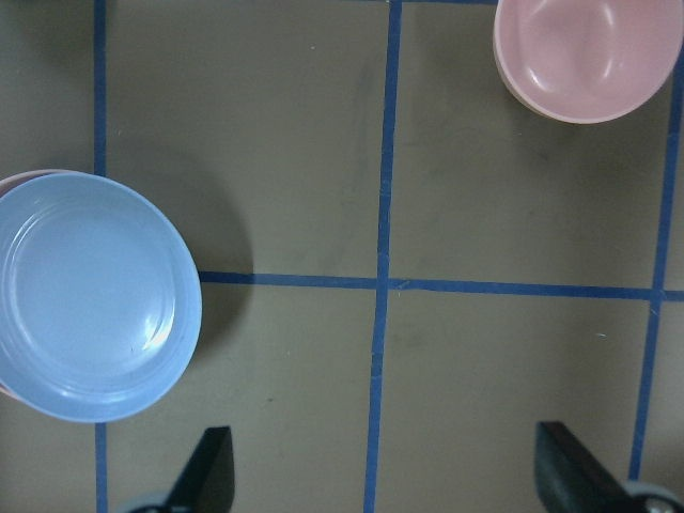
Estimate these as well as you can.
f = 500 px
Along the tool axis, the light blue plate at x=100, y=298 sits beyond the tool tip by 27.1 centimetres.
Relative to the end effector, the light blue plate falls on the left.
